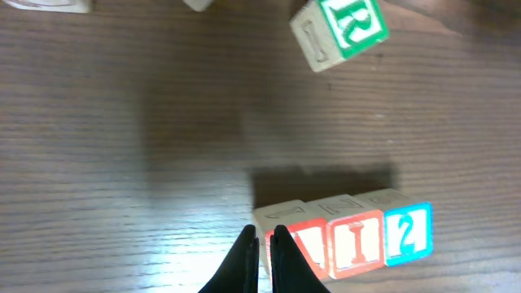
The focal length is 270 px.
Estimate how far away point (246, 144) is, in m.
0.141
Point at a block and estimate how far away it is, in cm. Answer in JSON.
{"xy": [408, 212], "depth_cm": 13.4}
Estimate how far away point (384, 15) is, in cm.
15.4
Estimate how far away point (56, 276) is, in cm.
12.4
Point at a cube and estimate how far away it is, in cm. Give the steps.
Pixel: (355, 220)
Opposite edges: (340, 195), (364, 271)
Apparent size = √((364 − 340)² + (271 − 195)²) = 80 px
True size ≈ 4.1 cm
Depth = focal length × true size / apparent size = 270 × 4.1 / 80 = 13.8 cm
